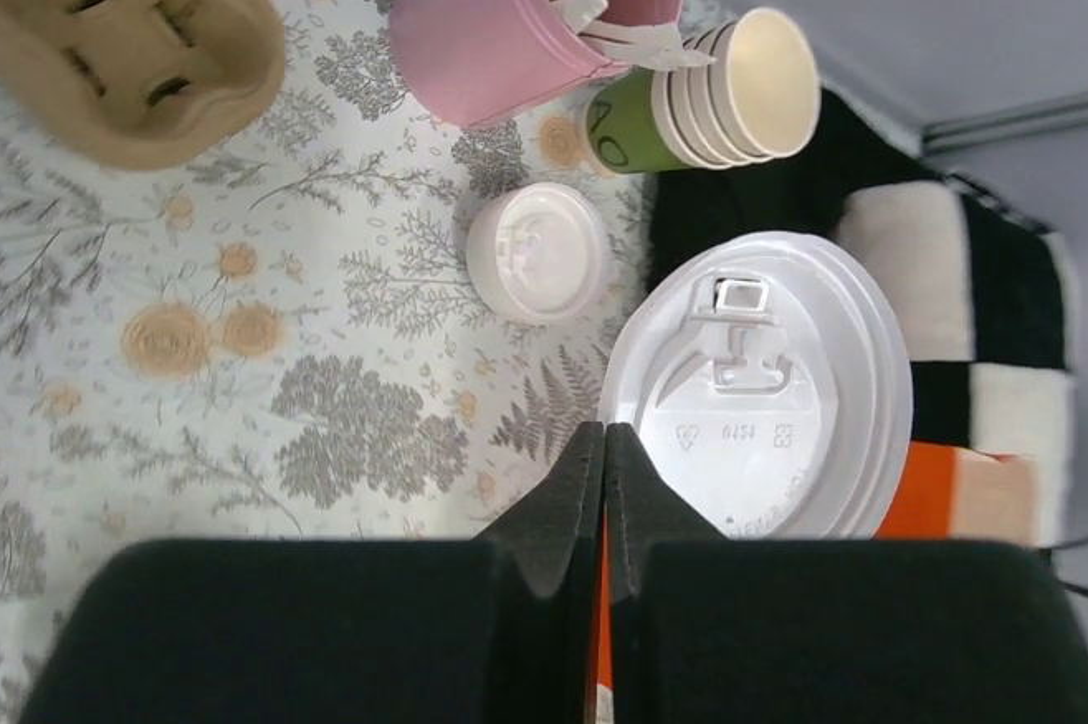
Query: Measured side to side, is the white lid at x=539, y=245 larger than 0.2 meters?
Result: no
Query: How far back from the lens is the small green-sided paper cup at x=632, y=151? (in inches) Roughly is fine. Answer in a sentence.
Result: In this image, the depth of the small green-sided paper cup at x=632, y=151 is roughly 20 inches.
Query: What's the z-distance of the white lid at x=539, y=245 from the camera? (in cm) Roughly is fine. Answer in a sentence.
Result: From where the picture was taken, the white lid at x=539, y=245 is about 47 centimeters away.
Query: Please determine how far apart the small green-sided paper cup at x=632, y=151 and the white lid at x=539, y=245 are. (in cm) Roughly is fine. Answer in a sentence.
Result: The 3D distance between the small green-sided paper cup at x=632, y=151 and the white lid at x=539, y=245 comes to 10 centimeters.
